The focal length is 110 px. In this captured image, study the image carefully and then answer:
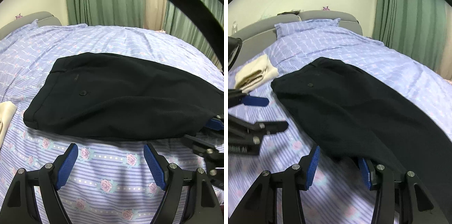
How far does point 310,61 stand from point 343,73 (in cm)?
24.3

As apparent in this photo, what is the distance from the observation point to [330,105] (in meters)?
0.199

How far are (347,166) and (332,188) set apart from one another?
4.4cm

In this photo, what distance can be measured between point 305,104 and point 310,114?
0.109 feet

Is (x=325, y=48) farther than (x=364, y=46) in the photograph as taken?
No

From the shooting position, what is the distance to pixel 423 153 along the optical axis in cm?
14.8

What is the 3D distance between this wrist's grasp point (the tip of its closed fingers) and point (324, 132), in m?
0.047

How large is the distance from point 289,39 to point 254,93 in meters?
0.489

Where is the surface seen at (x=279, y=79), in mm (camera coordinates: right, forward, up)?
(-186, 283, 103)

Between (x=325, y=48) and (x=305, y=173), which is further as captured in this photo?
(x=325, y=48)

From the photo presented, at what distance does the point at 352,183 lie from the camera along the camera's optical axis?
0.444ft

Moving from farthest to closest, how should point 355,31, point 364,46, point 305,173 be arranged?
point 355,31 > point 364,46 > point 305,173

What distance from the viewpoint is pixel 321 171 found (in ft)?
0.485

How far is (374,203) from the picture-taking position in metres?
0.111

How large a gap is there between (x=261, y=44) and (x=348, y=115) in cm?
101.8

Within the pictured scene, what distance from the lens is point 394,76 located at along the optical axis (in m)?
0.372

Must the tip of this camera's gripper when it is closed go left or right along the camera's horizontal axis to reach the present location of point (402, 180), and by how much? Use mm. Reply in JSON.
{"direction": "right", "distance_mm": 50}

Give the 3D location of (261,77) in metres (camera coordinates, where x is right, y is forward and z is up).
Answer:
(-0.318, 0.333, 0.146)

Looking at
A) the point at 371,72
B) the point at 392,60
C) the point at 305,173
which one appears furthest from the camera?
the point at 392,60

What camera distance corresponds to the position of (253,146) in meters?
0.073

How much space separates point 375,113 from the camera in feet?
0.676

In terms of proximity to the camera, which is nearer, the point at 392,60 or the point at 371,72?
the point at 371,72

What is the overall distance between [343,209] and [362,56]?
1.998 ft

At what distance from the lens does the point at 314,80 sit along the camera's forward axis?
275 millimetres

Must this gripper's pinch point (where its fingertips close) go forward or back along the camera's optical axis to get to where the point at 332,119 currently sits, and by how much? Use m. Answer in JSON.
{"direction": "forward", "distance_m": 0.054}

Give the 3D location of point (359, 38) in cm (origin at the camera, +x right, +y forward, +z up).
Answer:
(19.0, 84.5, 72.7)

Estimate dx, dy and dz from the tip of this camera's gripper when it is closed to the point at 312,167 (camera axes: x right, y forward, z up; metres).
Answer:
(-0.022, -0.047, -0.002)
